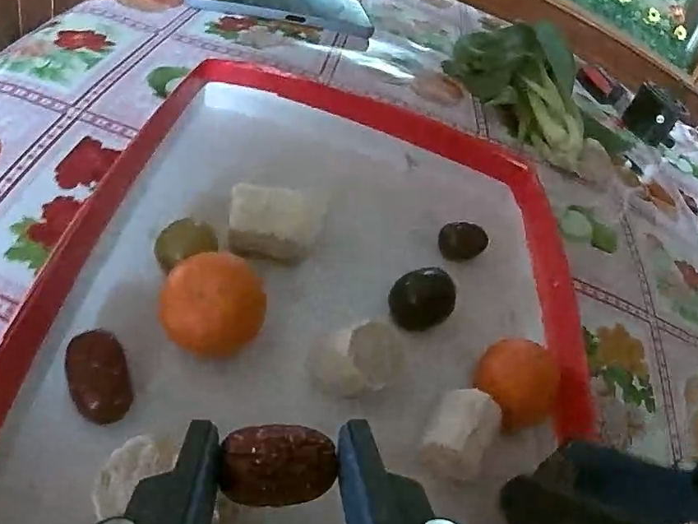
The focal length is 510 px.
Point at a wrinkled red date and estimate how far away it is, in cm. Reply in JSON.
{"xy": [272, 463], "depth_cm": 11.0}
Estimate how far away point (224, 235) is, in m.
0.215
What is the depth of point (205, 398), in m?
0.169
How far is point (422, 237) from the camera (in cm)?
24.1
